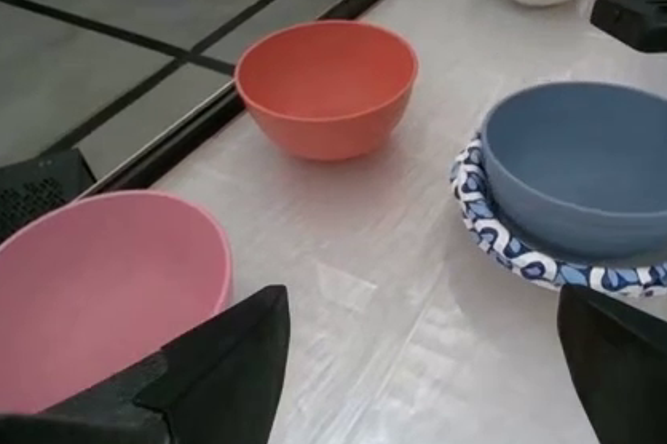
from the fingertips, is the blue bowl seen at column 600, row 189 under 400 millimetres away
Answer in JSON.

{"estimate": true}

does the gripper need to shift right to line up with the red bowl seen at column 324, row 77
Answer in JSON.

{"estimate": false}

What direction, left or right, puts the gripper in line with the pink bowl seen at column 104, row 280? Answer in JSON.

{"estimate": "left"}

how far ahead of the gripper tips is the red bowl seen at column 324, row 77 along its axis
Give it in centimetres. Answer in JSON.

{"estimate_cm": 41.0}

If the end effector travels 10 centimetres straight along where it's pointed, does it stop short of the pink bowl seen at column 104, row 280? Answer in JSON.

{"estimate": true}

